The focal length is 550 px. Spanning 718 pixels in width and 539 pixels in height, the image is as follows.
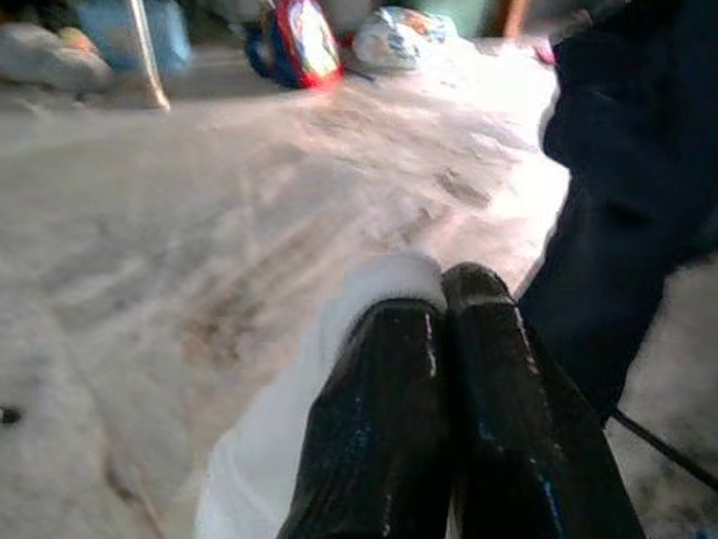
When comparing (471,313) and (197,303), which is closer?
(471,313)

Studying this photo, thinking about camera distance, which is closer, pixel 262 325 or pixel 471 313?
pixel 471 313

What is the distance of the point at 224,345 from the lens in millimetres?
1020

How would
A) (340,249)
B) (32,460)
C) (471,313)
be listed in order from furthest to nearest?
(340,249)
(32,460)
(471,313)

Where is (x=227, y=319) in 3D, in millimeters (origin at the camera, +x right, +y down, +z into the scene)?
(-248, 95, 1069)

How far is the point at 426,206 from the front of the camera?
1402mm

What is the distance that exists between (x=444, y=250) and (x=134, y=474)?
76.8cm

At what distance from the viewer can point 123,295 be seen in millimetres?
1098

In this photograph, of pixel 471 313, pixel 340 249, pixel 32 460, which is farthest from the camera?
pixel 340 249

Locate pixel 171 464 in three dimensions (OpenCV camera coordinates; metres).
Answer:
(-0.282, 0.294, 0.857)

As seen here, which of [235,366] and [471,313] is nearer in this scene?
[471,313]

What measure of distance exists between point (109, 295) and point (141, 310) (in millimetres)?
76

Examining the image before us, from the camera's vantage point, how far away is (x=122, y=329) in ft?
3.401

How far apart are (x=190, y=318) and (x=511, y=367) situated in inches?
41.71

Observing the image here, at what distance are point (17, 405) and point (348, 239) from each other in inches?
27.34

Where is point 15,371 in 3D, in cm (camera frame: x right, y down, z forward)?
(-57.1, 17.1, 96.0)

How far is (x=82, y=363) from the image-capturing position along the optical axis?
97.7 cm

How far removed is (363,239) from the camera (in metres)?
1.284

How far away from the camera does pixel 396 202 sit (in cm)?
140.5

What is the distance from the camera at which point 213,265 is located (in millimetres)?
1178

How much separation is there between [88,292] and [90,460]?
35.9cm

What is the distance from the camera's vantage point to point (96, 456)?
86.5cm

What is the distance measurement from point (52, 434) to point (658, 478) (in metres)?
0.959
